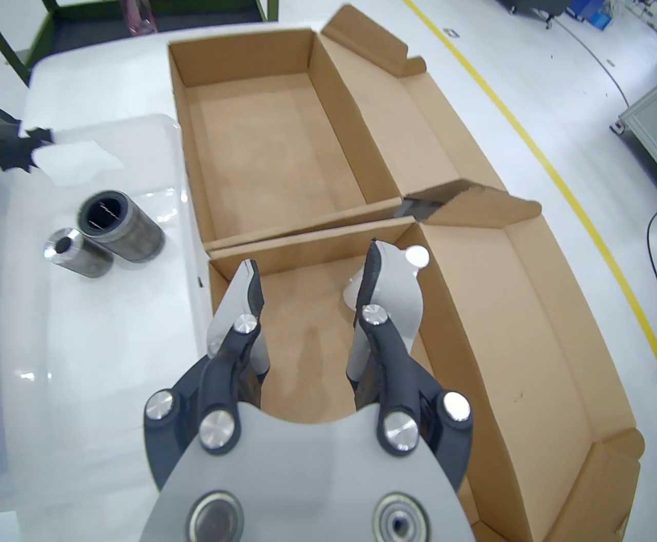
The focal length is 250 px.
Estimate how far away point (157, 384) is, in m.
0.24
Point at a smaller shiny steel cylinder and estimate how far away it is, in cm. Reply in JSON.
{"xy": [77, 252], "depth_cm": 22.5}
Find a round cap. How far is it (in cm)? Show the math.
Location: (417, 257)
Edges: (410, 245), (425, 266)
Apparent size = sqrt((425 - 410)^2 + (266 - 245)^2) = 26 px
Physical size: about 1.7 cm
Distance = focal length * physical size / apparent size = 250 * 1.7 / 26 = 16.3 cm
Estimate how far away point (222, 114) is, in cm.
36.0
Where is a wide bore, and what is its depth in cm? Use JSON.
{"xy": [120, 226], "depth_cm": 21.7}
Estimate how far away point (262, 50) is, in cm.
35.8
